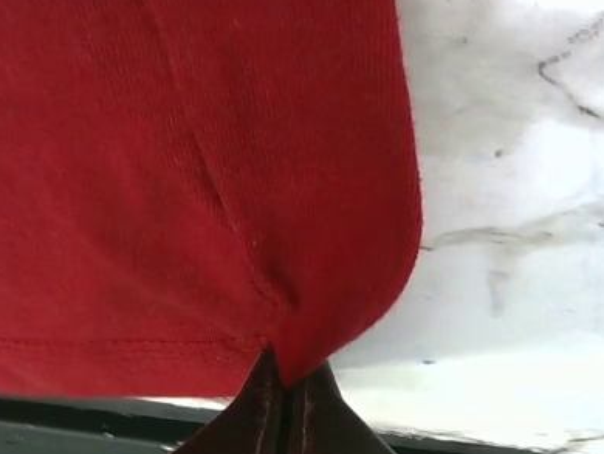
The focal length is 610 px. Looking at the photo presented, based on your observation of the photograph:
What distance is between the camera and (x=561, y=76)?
3.32 inches

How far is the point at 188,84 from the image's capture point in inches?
3.70

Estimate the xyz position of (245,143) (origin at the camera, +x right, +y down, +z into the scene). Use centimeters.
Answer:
(-0.9, -1.3, 9.9)

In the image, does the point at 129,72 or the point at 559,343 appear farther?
the point at 559,343

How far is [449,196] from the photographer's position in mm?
103

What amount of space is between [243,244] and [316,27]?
4.5 cm

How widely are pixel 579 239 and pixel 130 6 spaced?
0.08m

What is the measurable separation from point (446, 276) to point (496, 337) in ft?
0.08

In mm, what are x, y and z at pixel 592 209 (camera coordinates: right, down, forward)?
(49, -3, 101)

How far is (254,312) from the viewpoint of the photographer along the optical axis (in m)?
0.13

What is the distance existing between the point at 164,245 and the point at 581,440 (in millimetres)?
126

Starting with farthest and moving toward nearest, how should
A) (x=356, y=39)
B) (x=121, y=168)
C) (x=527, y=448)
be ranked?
(x=527, y=448) > (x=121, y=168) > (x=356, y=39)

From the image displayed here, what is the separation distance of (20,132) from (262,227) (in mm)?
44

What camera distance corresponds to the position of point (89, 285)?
0.14 metres

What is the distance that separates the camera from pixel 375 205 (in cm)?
10.3

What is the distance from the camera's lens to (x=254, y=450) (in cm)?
8.3

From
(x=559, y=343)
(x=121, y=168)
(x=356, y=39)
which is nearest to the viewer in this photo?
(x=356, y=39)

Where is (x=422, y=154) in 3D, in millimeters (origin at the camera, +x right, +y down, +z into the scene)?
(19, -11, 97)

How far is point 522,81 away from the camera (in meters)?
0.09

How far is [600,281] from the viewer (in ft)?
0.37

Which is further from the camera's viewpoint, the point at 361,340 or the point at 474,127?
the point at 361,340

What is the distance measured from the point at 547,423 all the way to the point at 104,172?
0.418ft

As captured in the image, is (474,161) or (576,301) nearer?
(474,161)
